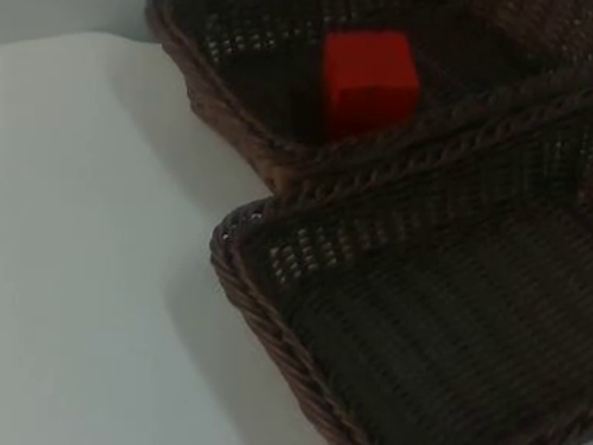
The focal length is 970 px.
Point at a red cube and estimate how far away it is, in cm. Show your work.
Location: (370, 78)
Edge pixels: (326, 86), (419, 80)
Span in pixels = sqrt((419 - 326)^2 + (86 - 80)^2) = 93 px
Actual span ≈ 5.5 cm
Depth = focal length * actual span / span in pixels = 970 * 5.5 / 93 = 57.4 cm
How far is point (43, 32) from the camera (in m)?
0.691
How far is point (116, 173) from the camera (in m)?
0.614
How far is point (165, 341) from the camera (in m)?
0.534
